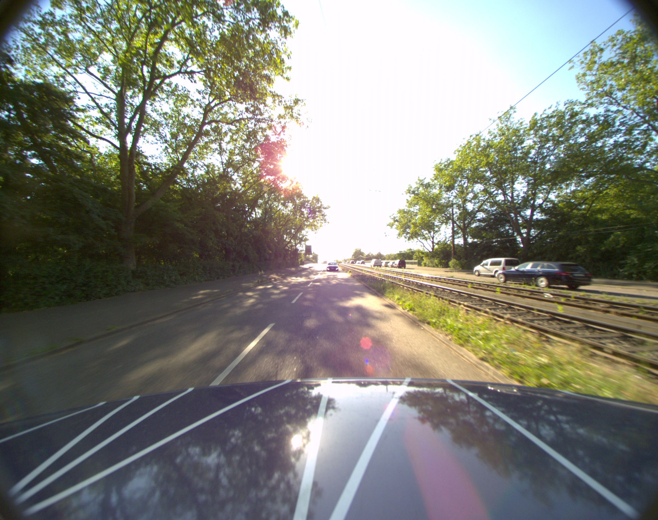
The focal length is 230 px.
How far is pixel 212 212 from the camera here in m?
17.6

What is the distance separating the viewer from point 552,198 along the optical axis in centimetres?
2779

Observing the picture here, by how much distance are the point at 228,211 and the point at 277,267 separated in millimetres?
21127

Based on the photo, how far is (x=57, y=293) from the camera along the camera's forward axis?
26.3ft

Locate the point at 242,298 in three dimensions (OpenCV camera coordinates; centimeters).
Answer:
(-436, 175, 1139)

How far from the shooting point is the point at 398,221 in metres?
49.8

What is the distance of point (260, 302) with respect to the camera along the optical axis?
32.5 ft

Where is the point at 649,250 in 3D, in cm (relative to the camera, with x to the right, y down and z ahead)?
(2221, -85, 1609)

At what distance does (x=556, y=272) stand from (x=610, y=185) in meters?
24.3

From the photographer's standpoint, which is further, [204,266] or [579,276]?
[204,266]

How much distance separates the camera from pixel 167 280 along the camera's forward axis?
1335 cm

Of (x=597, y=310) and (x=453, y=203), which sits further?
(x=453, y=203)

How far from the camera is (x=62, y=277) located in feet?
26.5

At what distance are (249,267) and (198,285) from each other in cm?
1074

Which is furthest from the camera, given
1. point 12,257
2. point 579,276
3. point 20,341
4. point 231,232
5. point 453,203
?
point 453,203

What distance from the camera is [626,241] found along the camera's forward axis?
16.1m

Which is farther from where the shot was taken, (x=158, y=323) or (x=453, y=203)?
(x=453, y=203)

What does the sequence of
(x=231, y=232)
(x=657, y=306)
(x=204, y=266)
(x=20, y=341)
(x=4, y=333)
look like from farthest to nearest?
(x=231, y=232)
(x=204, y=266)
(x=657, y=306)
(x=4, y=333)
(x=20, y=341)

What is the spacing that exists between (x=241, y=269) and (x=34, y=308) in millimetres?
17124

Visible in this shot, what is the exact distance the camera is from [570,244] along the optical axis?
2263 centimetres

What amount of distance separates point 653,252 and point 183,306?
27.1 metres

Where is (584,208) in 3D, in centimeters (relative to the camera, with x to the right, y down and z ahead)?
(2965, -635, 2694)

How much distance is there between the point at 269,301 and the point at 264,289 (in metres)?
5.13
